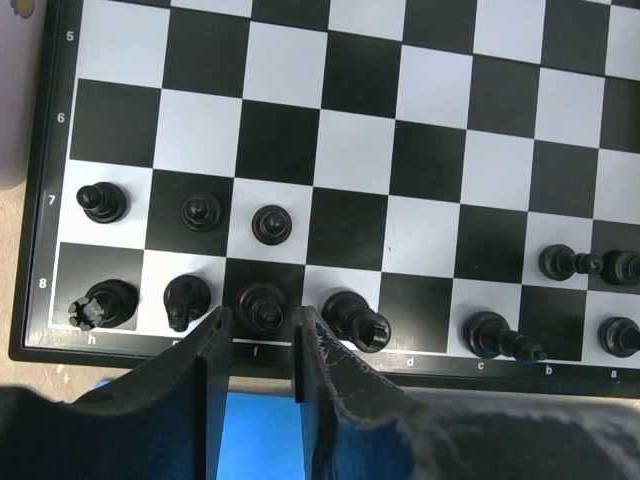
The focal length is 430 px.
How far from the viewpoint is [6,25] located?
140mm

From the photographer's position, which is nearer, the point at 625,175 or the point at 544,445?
the point at 544,445

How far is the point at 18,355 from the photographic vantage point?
152 millimetres

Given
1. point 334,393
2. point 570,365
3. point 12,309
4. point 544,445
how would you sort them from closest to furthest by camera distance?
1. point 544,445
2. point 334,393
3. point 12,309
4. point 570,365

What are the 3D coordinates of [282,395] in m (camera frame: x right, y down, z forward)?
(-0.016, 0.066, 0.182)

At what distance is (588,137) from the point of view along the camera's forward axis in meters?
0.197

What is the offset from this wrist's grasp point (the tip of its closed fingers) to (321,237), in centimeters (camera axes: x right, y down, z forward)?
(1.8, -2.7, 2.6)

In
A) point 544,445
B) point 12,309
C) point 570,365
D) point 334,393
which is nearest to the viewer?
point 544,445

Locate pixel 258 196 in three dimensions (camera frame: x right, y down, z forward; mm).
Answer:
(-25, -17, 169)

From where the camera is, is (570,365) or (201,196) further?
(570,365)

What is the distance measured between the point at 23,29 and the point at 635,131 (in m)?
0.257

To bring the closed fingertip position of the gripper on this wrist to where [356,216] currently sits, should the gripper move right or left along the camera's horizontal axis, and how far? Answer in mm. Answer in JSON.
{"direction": "right", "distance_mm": 33}

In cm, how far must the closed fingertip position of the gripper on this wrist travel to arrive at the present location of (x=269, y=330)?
2.1

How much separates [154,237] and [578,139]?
0.607 feet

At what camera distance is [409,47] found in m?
0.181

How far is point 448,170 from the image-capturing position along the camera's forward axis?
0.603ft

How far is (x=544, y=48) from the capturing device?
7.60 inches

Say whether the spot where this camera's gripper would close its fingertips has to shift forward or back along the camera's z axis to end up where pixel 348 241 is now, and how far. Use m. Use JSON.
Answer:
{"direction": "forward", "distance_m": 0.028}

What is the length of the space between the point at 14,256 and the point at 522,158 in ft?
0.712

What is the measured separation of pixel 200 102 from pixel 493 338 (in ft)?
0.486

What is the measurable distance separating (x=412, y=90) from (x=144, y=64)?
4.25 inches

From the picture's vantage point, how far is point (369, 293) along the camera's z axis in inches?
6.95

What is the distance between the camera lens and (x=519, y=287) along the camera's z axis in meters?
0.189

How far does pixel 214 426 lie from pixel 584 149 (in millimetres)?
190

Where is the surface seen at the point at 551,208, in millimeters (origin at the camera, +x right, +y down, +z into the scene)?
(100, -14, 193)

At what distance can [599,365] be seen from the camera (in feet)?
0.643
